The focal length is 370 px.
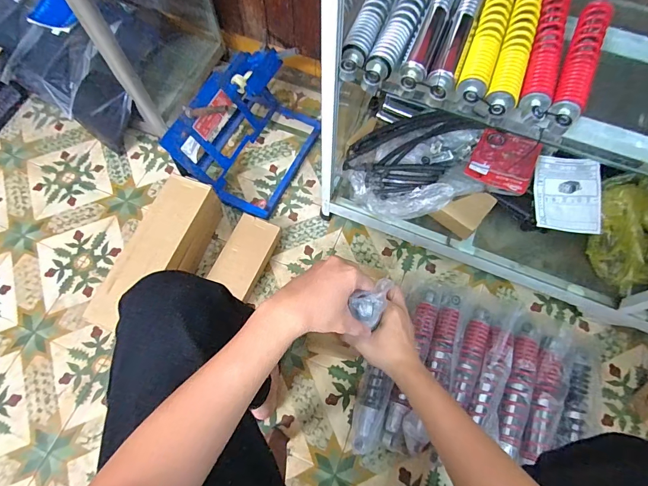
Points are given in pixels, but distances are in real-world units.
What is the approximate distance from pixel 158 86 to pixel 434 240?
2.977 feet

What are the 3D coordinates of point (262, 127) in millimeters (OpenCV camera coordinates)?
(-182, -342, 1094)

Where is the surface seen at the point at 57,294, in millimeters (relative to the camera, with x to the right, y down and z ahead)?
(-673, 130, 938)

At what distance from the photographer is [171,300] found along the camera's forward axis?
1.417 ft

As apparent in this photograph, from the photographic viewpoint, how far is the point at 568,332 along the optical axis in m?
0.831

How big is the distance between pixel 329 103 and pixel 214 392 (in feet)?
1.563

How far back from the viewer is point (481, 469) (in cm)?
36.0

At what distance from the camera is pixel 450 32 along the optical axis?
23.06 inches

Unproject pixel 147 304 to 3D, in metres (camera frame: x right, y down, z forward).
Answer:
(-0.207, 0.072, 0.435)

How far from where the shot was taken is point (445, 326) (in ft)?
2.859

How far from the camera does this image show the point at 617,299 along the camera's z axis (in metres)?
0.828

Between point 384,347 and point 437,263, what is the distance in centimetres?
53.7

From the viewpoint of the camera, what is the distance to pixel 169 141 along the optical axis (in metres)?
0.894

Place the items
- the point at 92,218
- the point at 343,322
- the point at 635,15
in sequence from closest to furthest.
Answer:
the point at 343,322 < the point at 635,15 < the point at 92,218

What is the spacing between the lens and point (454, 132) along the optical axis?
0.947m

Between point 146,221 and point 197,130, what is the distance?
0.903 ft

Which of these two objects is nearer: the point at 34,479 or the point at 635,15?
the point at 635,15

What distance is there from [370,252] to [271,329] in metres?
0.633

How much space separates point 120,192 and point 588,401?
127.6 cm

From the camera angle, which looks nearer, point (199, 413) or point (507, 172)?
point (199, 413)

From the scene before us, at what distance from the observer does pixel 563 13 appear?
1.973 ft

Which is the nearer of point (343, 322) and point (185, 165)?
point (343, 322)

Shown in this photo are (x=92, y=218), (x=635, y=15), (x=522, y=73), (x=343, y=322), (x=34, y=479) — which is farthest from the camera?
(x=92, y=218)
